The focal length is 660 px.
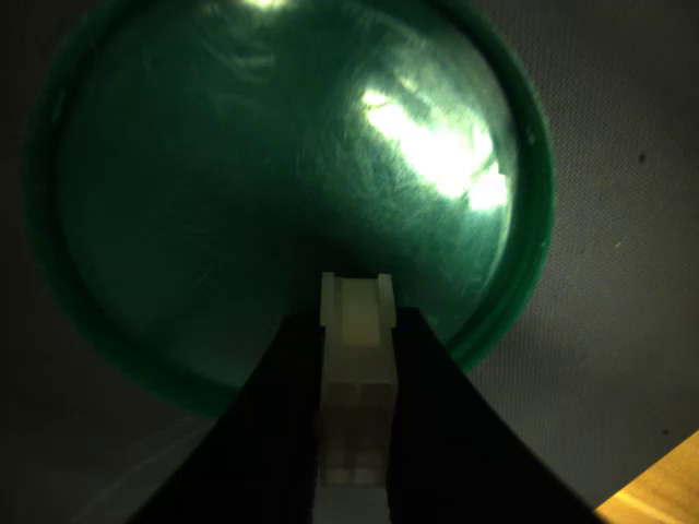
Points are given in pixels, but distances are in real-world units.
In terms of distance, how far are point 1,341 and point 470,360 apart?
0.10 metres

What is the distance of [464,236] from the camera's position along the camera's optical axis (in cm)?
13.4

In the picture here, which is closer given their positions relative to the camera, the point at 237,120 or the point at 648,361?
the point at 237,120

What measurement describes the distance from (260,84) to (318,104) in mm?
11

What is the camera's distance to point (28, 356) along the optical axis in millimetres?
146

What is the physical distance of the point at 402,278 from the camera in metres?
0.14

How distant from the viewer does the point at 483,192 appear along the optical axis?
13.0 centimetres

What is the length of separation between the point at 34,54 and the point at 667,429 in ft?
0.53

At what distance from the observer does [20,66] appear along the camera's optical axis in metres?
0.12

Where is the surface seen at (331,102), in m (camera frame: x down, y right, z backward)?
(-0.029, -0.003, -0.120)

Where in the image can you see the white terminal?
(357,340)

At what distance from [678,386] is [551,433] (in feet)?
0.10

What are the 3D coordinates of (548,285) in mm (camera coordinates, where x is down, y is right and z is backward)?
(5, 43, -144)

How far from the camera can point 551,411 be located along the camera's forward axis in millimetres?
160

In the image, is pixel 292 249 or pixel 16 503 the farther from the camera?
pixel 16 503

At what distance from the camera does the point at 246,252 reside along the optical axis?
0.13 m

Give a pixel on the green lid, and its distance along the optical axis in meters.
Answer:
(220, 186), 0.125 meters

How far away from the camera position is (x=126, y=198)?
0.13 m
